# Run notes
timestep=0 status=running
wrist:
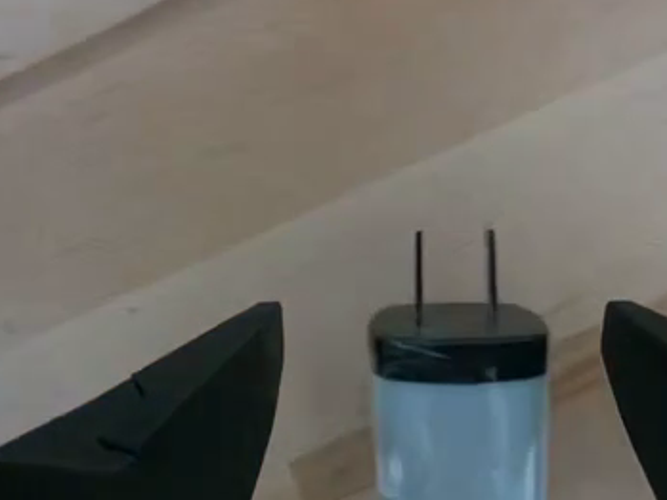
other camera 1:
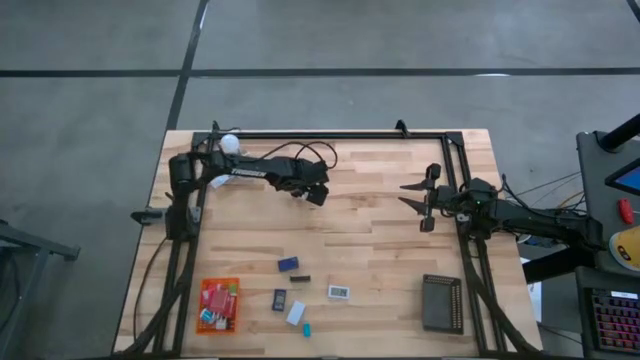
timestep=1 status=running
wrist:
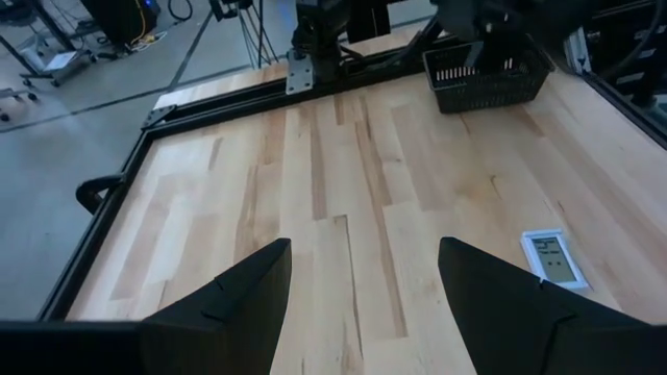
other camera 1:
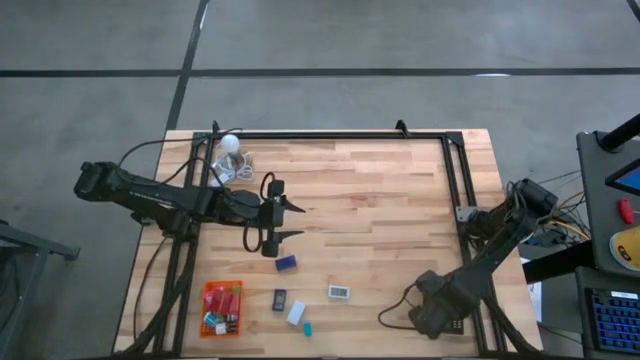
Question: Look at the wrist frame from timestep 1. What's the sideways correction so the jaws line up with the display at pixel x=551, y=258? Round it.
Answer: 7 inches right

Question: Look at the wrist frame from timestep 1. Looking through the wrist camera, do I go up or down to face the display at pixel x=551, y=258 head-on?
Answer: Down

